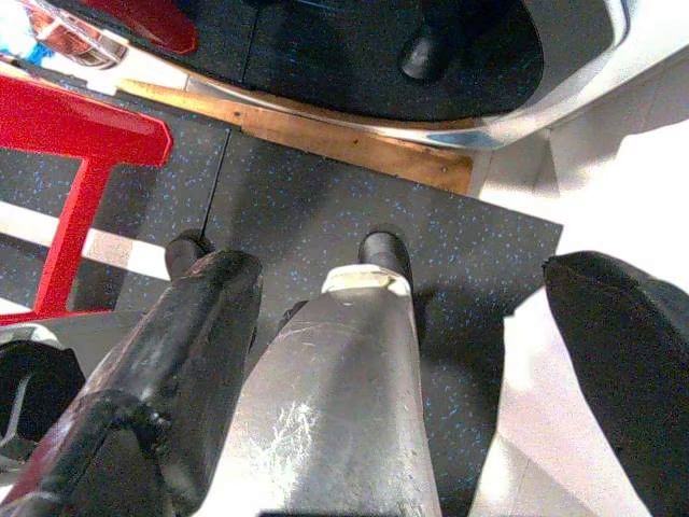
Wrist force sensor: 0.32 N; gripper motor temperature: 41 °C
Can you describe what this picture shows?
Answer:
A downward view past worn grey and black gripper parts onto a dark speckled floor, with a red frame on the left, a strip of wood and a round-edged mirror-like surface at the top.
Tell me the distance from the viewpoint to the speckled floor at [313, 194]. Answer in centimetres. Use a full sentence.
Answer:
The speckled floor at [313, 194] has a depth from the camera of 61.7 cm.
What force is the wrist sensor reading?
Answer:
0.32 N
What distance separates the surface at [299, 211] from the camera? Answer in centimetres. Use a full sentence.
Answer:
The surface at [299, 211] is at a depth of 62.0 cm.
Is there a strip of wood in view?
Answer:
Yes, there is a strip of wood in view.
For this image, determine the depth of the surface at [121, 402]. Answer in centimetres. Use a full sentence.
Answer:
From where the picture was taken, the surface at [121, 402] is about 5.4 cm away.
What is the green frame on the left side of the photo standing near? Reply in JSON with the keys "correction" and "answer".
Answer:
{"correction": "The frame on the left is red, not green.", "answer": "It is near a white stripe on the dark floor."}
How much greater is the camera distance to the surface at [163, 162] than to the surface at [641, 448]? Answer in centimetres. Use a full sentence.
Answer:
Along the optical axis, the surface at [163, 162] is offset behind the surface at [641, 448] by 55.5 cm.
